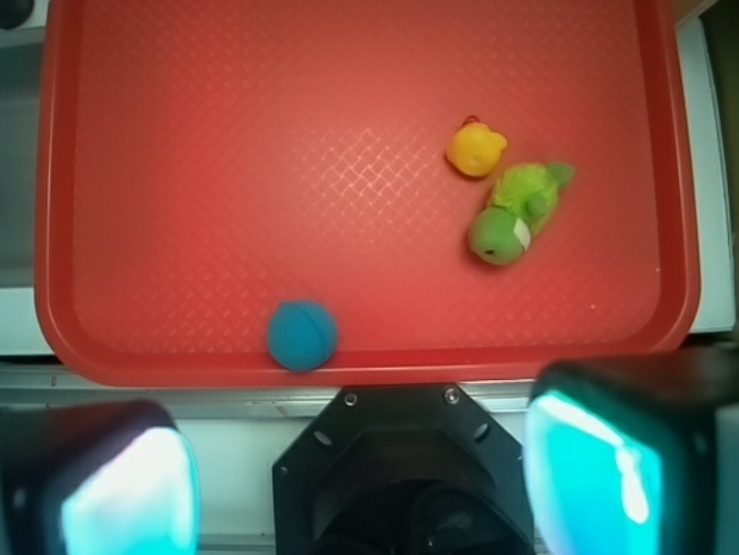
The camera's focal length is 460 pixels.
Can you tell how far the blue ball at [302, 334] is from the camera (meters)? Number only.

0.267

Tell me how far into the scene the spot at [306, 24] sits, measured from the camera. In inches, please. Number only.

12.0

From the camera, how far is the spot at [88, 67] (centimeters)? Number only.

29.7

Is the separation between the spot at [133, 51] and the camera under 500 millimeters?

yes

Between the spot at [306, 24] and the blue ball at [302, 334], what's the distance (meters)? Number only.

0.208

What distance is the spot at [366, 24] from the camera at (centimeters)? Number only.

30.5

